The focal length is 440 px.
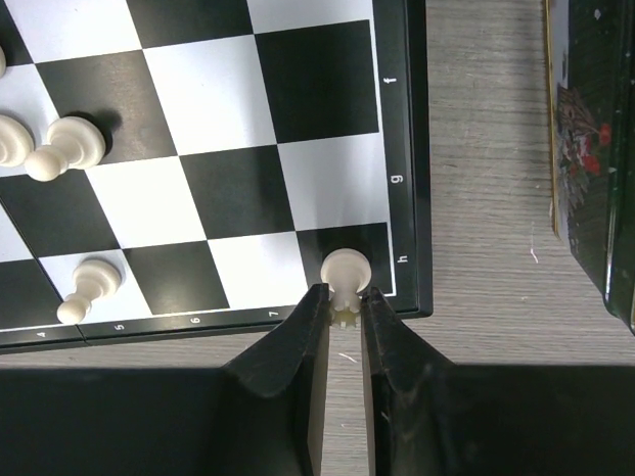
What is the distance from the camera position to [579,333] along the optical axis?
0.194 metres

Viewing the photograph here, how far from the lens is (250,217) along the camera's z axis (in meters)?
0.153

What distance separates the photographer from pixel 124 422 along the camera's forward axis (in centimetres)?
3.2

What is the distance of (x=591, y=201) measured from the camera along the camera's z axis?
0.124m

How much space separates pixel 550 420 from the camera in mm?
30

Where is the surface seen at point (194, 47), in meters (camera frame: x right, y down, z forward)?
(-0.034, -0.053, 0.125)

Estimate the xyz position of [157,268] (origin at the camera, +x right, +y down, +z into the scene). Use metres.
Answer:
(-0.058, 0.011, 0.167)

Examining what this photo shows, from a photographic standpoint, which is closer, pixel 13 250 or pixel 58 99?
pixel 58 99

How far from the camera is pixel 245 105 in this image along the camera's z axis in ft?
0.435

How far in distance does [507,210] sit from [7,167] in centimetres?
17.2

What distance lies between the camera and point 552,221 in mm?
165

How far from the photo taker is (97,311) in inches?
7.08

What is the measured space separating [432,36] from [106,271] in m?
0.137

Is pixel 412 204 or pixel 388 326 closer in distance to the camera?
pixel 388 326

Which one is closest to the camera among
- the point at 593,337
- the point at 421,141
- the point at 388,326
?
the point at 388,326

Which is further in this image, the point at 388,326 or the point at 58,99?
the point at 58,99

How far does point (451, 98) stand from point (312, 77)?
0.048 m

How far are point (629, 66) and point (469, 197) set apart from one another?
0.244 ft

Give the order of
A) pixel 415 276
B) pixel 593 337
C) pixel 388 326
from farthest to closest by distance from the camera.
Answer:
pixel 593 337 > pixel 415 276 > pixel 388 326

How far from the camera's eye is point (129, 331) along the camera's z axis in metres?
0.186

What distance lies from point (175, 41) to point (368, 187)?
0.070m

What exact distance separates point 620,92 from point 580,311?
121 millimetres

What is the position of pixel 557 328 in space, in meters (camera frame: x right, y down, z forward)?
(0.110, 0.041, 0.193)
